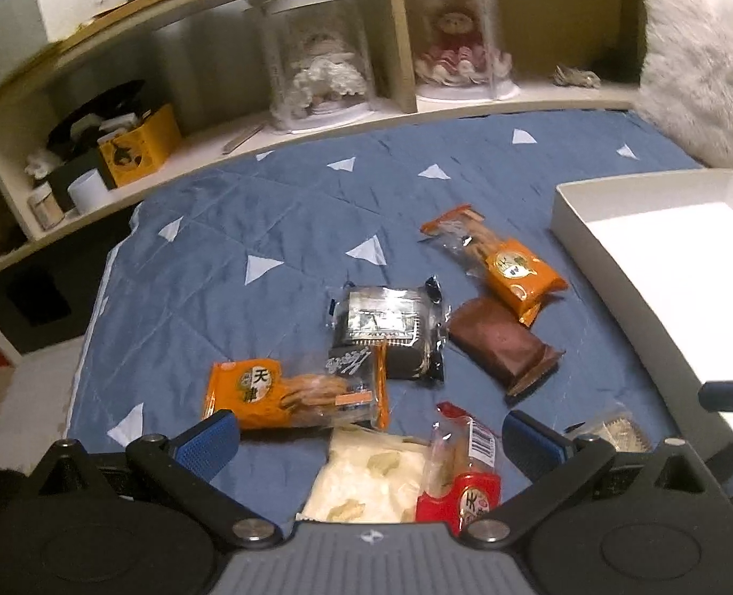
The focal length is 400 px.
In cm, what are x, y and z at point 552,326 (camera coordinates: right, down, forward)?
(14.7, 2.1, 29.1)

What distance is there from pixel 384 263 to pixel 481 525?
0.978ft

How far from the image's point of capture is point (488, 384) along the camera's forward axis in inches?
10.40

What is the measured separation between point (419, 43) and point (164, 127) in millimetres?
483

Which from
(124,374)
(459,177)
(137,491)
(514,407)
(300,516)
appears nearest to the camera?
(137,491)

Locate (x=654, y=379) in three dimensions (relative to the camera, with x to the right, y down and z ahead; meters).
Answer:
(0.216, 0.058, 0.237)

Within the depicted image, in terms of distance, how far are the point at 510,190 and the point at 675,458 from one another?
1.275 feet

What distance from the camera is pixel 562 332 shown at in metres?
0.286

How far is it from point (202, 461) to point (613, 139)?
624 millimetres

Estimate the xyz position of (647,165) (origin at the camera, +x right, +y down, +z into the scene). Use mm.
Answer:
(382, -188, 424)

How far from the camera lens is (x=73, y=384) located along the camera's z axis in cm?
29.7

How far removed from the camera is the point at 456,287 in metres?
0.325

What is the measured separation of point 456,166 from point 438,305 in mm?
238

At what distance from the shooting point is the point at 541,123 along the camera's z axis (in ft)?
1.682

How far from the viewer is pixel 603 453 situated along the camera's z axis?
7.9 centimetres

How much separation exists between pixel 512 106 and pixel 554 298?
1.334 ft

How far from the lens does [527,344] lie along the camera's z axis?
0.883ft

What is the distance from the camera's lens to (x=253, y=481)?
22.2cm

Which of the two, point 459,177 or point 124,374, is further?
point 459,177

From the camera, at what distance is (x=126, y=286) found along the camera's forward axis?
1.226ft

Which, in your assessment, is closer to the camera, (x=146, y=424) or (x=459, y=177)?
(x=146, y=424)

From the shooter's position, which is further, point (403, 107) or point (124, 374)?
point (403, 107)

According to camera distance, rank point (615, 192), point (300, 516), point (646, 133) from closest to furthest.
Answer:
point (300, 516) → point (615, 192) → point (646, 133)
